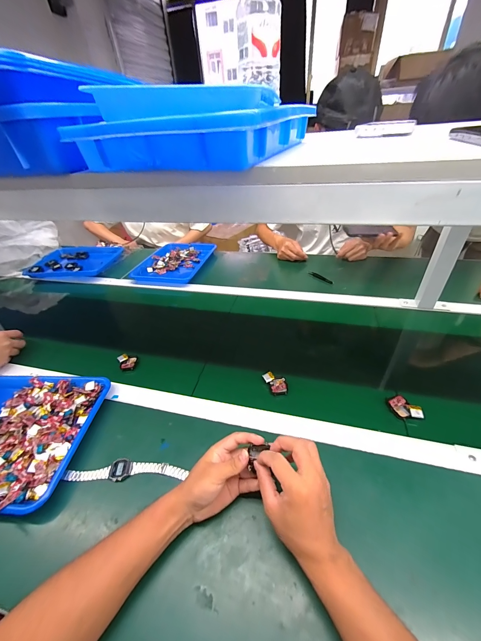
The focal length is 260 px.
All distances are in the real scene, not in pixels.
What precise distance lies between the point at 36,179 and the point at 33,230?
1016mm

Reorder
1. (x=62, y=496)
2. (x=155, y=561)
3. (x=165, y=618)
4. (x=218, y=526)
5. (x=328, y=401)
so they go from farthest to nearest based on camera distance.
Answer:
(x=328, y=401)
(x=62, y=496)
(x=218, y=526)
(x=155, y=561)
(x=165, y=618)

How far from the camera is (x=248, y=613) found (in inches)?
11.95

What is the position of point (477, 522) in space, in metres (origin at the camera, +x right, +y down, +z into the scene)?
(0.319, 0.272, 0.351)

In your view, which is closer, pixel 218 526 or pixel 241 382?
pixel 218 526

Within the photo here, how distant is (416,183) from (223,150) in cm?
17.4

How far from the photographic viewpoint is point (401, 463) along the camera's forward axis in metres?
0.409

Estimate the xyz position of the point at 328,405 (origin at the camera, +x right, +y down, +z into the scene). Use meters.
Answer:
(0.174, 0.169, 0.515)

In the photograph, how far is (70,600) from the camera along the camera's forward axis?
277mm

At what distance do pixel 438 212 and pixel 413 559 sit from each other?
1.356 ft

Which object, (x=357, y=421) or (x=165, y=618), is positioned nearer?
(x=165, y=618)

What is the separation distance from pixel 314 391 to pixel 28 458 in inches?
20.71

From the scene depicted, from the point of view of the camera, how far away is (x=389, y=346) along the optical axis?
0.951 m

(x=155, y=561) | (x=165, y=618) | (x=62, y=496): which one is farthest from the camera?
(x=62, y=496)

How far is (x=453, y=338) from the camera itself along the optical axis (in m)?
0.948

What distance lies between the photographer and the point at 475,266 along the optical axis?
886mm

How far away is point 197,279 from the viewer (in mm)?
912

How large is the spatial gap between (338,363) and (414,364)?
0.977ft

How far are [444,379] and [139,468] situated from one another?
3.555ft

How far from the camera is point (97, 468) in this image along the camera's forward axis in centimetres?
44.0

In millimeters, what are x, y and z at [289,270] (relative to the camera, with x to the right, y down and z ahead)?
(185, -188, 989)

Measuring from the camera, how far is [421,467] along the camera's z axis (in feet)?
1.314

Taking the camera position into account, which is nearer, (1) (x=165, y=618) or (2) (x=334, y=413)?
(1) (x=165, y=618)
